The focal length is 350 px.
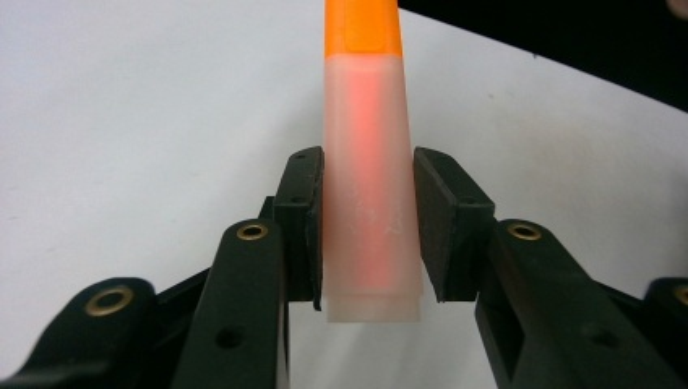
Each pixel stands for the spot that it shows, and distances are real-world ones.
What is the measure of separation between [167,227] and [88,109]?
0.101 meters

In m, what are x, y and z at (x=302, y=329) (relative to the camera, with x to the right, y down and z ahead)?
(-0.017, 0.054, 0.141)

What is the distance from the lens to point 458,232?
0.264 ft

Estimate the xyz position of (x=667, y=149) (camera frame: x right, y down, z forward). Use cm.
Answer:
(19.0, -2.7, 20.5)

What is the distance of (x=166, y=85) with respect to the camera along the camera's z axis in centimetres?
21.6

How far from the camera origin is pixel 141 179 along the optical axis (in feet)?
0.584

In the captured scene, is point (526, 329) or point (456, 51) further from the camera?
point (456, 51)

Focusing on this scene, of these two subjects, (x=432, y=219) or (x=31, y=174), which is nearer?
(x=432, y=219)

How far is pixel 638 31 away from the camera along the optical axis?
0.865 feet

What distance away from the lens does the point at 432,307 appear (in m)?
0.149

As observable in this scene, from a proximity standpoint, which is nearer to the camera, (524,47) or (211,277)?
(211,277)

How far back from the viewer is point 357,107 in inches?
3.87

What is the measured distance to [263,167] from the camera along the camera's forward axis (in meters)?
0.185

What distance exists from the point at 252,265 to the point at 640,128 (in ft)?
0.830

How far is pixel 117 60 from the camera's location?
0.743ft
